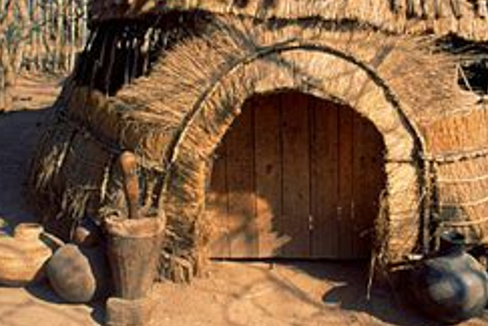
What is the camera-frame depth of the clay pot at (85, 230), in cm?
483.6
